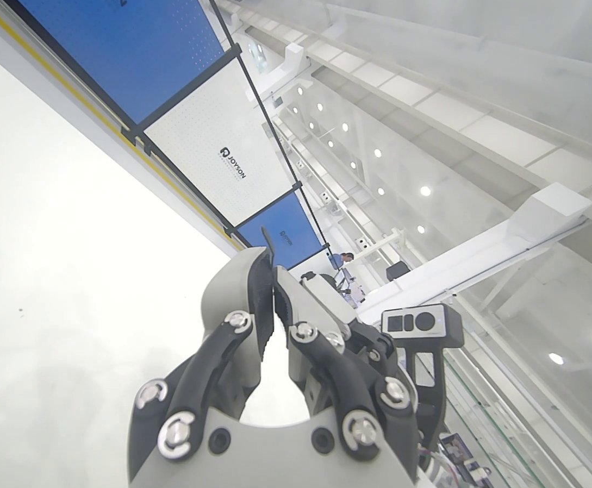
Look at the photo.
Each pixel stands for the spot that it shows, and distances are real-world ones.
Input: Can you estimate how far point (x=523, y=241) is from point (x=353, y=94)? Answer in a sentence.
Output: The distance from point (x=353, y=94) to point (x=523, y=241) is 12.7 ft.
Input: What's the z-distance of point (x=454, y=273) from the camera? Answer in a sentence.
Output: Along the camera's viewing axis, point (x=454, y=273) is 9.8 ft out.
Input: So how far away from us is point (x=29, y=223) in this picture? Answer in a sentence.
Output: The z-distance from the camera to point (x=29, y=223) is 0.6 ft.
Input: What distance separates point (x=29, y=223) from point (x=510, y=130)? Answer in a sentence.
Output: Taking depth into account, point (x=29, y=223) and point (x=510, y=130) are 13.5 ft apart.
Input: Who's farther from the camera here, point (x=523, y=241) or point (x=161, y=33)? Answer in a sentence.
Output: Between point (x=161, y=33) and point (x=523, y=241), the one that lies farther from the camera is point (x=523, y=241).
